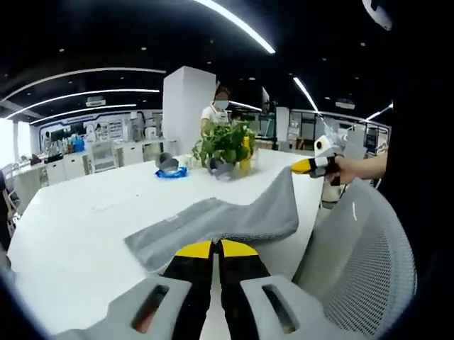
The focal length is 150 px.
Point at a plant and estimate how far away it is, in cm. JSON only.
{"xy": [221, 142], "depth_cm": 80.3}
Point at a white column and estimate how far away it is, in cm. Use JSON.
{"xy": [189, 88], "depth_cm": 313.9}
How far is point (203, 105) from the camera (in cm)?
350.3
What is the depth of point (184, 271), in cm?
6.4
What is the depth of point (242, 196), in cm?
57.6
